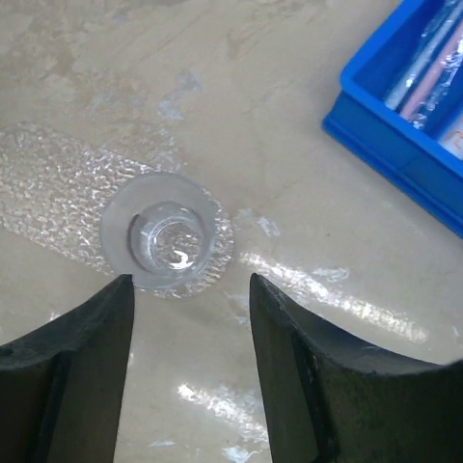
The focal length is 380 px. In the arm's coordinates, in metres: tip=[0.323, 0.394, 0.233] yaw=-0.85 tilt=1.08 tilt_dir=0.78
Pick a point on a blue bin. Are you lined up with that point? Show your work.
Blue bin: at (407, 154)
Where the gripper would land, going straight down: (217, 301)
Gap right in the image ≈ 0.161 m
Gap up in the image ≈ 0.117 m
Image right, in the arm's axes = (cos(yaw), sin(yaw)) = (cos(-0.85), sin(-0.85)) = (0.660, -0.751)
Image up, in the arm's axes = (-sin(yaw), cos(yaw)) = (0.751, 0.660)
Move = gap right × image right + gap up × image up = 0.161 × (0.660, -0.751) + 0.117 × (0.751, 0.660) = (0.194, -0.044) m
Goal = tip + move = (0.323, 0.394) + (0.194, -0.044) = (0.517, 0.350) m
Distance to move = √(0.194² + (-0.044)²) = 0.199 m
Lined up (within 0.02 m)? 0.199 ≥ 0.02, so no
